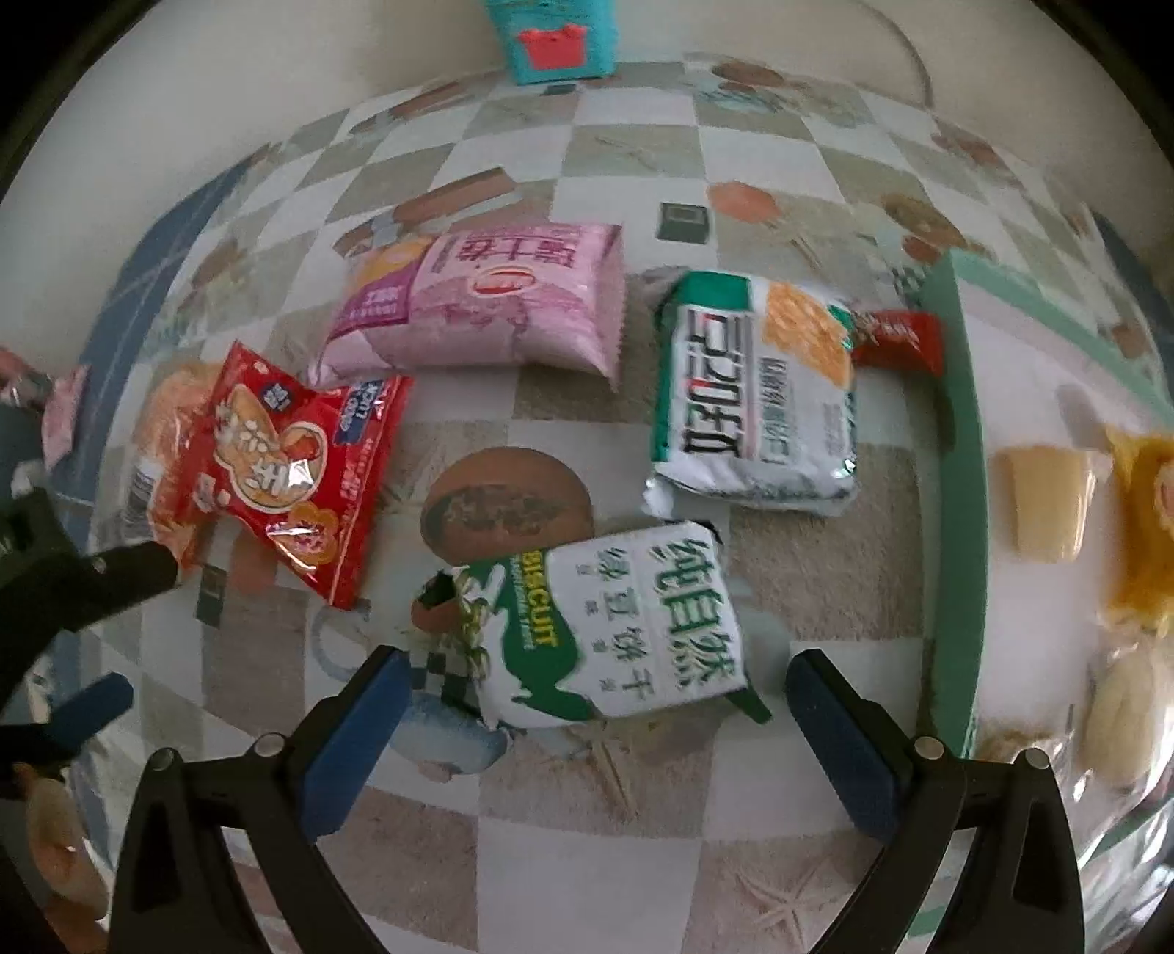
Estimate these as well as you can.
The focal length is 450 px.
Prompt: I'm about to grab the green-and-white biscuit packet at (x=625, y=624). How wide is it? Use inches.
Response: 1.6 in

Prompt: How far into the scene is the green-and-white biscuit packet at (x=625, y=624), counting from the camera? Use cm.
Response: 9.5 cm

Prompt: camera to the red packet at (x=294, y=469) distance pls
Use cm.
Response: 11.0 cm

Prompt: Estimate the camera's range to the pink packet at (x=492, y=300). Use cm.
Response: 10.6 cm

